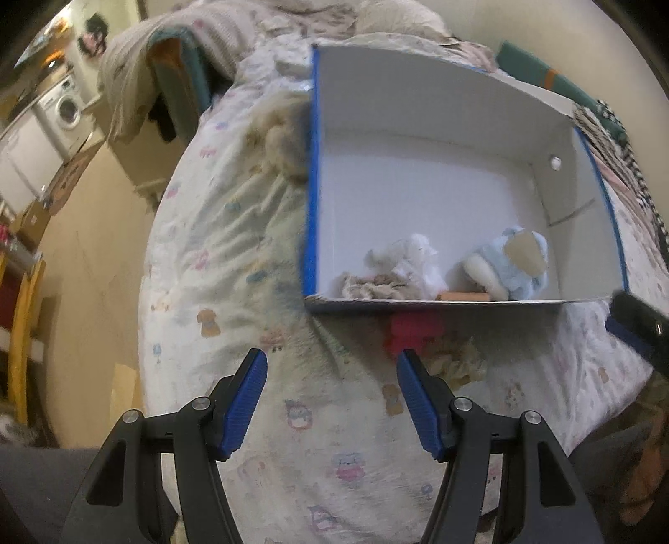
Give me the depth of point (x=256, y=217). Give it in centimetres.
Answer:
Roughly 26.6cm from the viewpoint.
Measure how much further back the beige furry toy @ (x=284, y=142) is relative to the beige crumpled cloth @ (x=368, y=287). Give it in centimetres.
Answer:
Close to 6.9cm.
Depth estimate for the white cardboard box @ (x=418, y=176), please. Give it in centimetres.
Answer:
It's roughly 26.5cm from the lens.
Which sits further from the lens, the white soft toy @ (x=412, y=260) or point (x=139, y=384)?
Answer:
Point (x=139, y=384), it's more distant.
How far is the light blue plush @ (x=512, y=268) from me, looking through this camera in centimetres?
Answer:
The camera is 19.7cm from the light blue plush @ (x=512, y=268).
